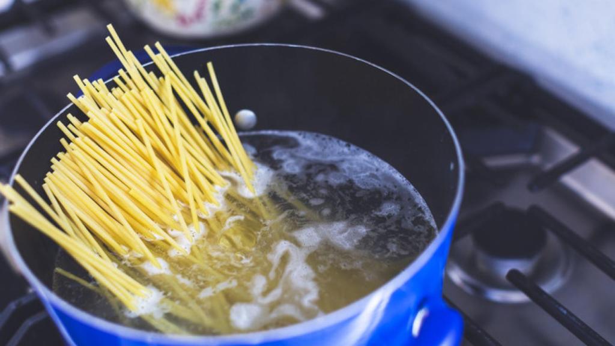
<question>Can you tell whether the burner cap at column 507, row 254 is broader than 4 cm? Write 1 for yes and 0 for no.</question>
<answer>1</answer>
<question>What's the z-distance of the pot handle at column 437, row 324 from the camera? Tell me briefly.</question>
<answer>Somewhere near 53.7 cm.</answer>
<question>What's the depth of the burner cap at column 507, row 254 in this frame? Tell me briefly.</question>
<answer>Approximately 70.4 cm.</answer>
